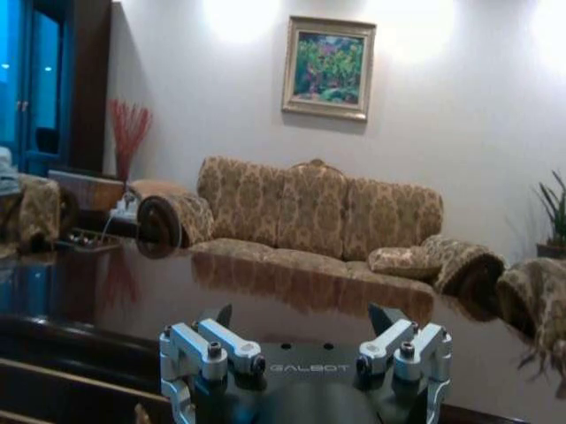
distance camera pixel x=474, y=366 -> Looks like 0.66 m.
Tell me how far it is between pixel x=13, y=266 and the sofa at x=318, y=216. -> Around 1.87 m.
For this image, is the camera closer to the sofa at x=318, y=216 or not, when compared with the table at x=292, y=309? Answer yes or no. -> No.
